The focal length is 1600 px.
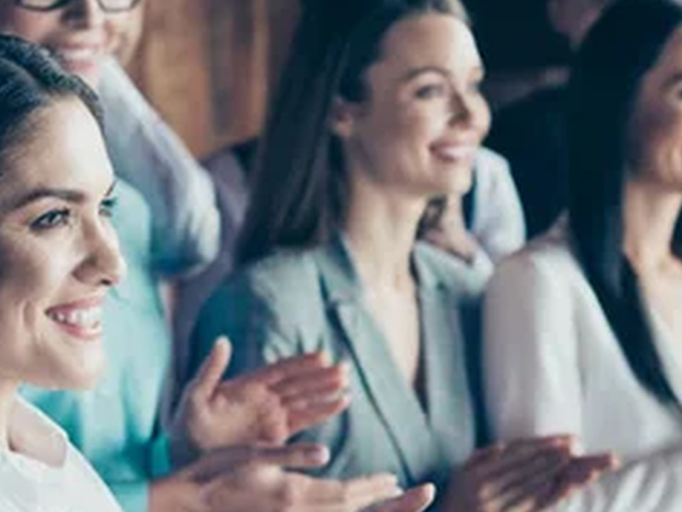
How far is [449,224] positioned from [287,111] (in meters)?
0.51

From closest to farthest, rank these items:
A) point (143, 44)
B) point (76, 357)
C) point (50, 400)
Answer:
point (76, 357) < point (50, 400) < point (143, 44)

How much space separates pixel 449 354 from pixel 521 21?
13.5ft

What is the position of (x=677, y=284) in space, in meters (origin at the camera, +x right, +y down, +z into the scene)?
(0.53, 0.05, 2.50)

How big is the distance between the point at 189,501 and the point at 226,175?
1.39 m

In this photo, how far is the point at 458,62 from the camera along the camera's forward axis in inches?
95.3

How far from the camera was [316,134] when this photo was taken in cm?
239

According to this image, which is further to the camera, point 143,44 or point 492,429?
point 143,44

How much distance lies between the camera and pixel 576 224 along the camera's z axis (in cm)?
243

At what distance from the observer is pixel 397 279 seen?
7.93ft

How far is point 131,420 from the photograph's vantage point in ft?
7.38

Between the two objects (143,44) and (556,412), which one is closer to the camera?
(556,412)

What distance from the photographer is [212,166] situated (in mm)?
3368

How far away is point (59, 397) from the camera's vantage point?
2115 mm

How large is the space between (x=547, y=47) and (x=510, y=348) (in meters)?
4.05

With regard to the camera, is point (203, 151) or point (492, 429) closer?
point (492, 429)

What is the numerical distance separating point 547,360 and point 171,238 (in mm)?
609

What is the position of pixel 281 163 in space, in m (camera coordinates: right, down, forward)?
(-0.09, -0.14, 2.41)

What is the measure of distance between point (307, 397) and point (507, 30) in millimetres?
4482

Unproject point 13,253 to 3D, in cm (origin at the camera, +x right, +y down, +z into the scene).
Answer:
(-27, 0, 133)

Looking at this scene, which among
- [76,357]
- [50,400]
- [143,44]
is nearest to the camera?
[76,357]

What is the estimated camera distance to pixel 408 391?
2.26 m

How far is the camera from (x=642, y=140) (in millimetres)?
2441
